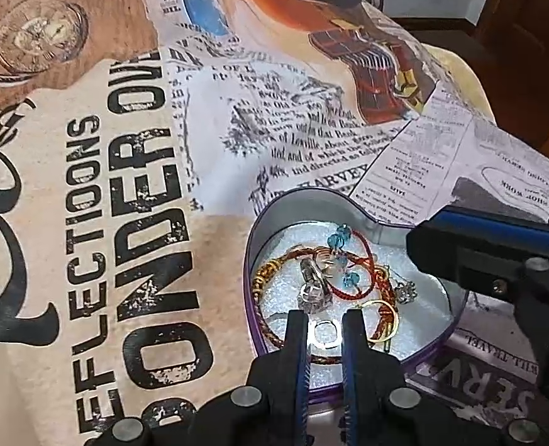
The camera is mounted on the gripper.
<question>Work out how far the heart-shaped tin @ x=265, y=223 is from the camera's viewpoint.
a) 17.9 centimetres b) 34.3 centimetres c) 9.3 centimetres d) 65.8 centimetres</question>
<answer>a)</answer>
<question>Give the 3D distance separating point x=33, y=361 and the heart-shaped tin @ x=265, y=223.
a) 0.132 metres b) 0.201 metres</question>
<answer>a)</answer>
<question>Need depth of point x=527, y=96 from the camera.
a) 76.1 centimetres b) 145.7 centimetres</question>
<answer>b)</answer>
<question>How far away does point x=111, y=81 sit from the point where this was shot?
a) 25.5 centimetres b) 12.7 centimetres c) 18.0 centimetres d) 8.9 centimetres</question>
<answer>a)</answer>
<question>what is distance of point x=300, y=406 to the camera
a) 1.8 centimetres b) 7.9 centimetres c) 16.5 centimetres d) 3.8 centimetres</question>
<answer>b)</answer>
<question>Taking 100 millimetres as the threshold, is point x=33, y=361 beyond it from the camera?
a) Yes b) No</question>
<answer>a)</answer>
